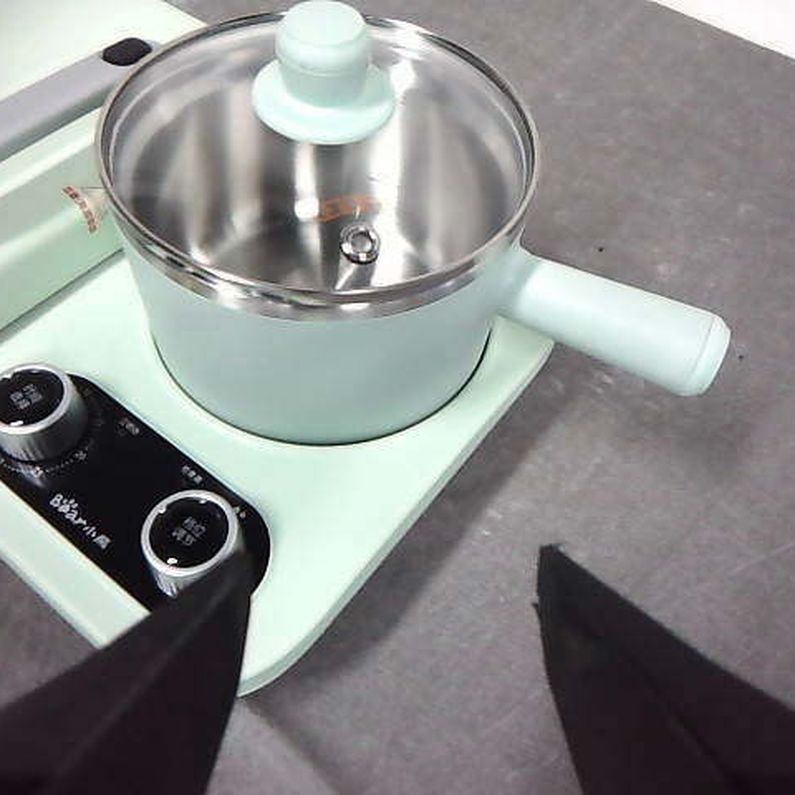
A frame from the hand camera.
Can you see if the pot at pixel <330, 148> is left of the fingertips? yes
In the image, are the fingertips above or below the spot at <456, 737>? above
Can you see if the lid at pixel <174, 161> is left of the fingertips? yes
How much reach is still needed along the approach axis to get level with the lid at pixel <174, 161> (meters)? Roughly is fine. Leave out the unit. 0.18
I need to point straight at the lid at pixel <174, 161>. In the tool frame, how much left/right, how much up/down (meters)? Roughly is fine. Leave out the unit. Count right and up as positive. [-0.08, 0.05]
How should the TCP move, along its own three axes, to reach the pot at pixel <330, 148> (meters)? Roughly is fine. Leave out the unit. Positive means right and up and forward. [-0.02, 0.06, 0.17]
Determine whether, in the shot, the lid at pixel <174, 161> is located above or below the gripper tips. above
